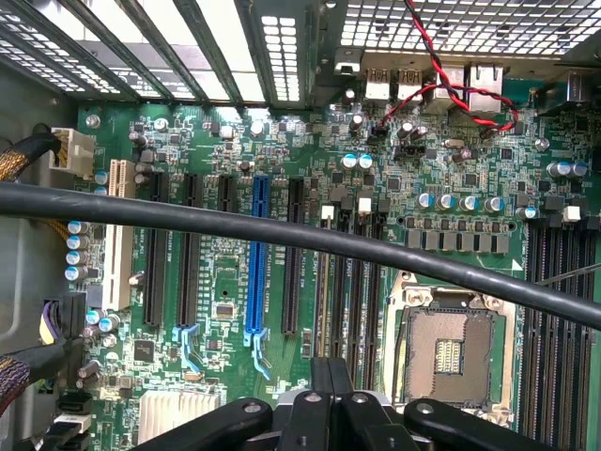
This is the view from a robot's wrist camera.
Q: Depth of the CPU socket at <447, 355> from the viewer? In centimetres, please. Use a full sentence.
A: The depth of the CPU socket at <447, 355> is 22.0 centimetres.
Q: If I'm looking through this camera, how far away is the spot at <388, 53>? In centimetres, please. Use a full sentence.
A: Seen from the camera, the spot at <388, 53> lies at a depth of 18.6 centimetres.
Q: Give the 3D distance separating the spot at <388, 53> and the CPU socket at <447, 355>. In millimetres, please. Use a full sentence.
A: The direct distance between the spot at <388, 53> and the CPU socket at <447, 355> works out to 174 millimetres.
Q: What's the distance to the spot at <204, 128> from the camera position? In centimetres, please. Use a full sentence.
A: The range from the camera to the spot at <204, 128> is 22.4 centimetres.
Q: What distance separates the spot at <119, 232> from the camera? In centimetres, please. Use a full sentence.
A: Relative to the camera, the spot at <119, 232> sits at a depth of 20.9 centimetres.
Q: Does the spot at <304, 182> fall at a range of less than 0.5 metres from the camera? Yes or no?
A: yes
